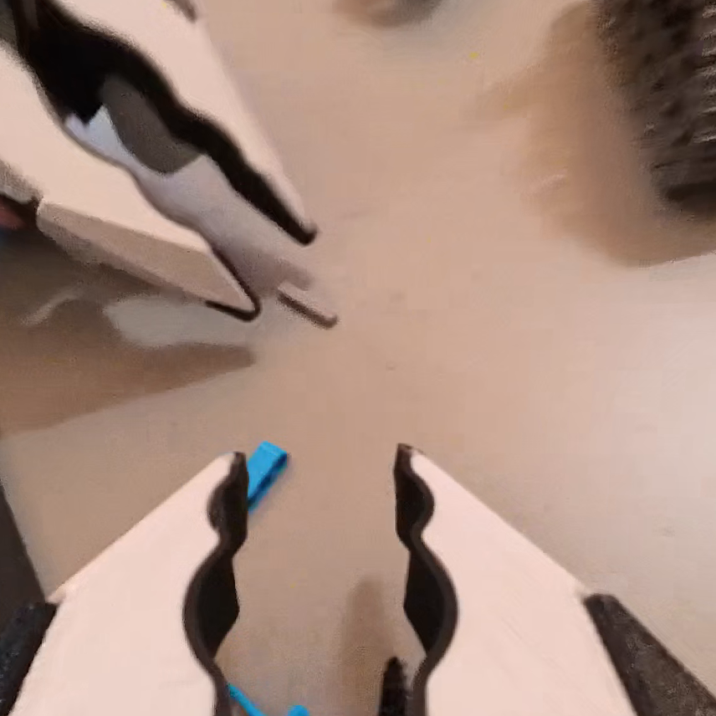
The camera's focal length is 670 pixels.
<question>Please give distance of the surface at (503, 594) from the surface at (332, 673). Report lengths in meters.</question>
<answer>0.10</answer>
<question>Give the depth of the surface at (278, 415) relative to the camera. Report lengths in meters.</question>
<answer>0.21</answer>
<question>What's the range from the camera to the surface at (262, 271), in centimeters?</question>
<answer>25</answer>
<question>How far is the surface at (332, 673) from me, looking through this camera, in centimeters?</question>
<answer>17</answer>
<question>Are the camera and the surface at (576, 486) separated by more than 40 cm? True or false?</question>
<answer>false</answer>
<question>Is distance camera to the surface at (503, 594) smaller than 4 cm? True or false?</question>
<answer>false</answer>
